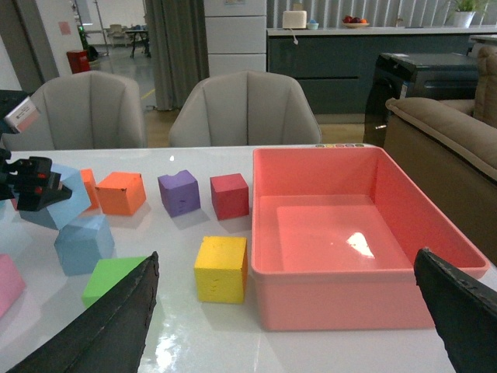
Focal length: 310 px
The yellow cube @ [220, 268] sits on which side of the fingers, left or right? Return JSON. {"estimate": "left"}
How far to go forward till I'm level with the yellow cube @ [220, 268] (metres)? Return JSON. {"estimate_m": 0.200}
How far do you have to raise or lower the gripper, in its own frame, to point straight at the yellow cube @ [220, 268] (metres)? Return JSON. Use signs: + is down. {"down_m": 0.199}
